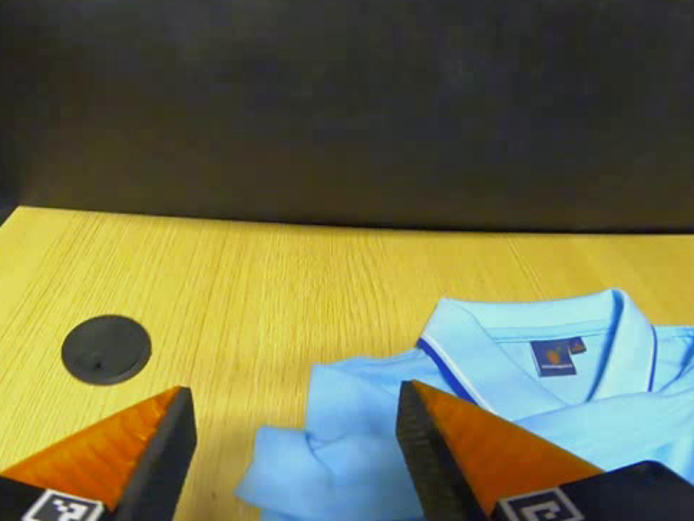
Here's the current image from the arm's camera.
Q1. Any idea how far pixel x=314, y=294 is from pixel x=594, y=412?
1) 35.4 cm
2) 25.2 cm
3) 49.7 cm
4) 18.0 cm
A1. 4

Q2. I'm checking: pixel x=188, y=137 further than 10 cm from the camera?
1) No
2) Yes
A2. 2

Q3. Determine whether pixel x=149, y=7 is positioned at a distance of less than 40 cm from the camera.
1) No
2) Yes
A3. 2

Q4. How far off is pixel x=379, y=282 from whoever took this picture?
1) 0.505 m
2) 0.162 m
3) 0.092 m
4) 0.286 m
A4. 4

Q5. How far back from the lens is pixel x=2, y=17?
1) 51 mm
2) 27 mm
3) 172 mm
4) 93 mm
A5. 3

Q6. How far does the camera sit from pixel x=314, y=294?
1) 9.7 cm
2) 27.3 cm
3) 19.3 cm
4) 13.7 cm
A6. 2

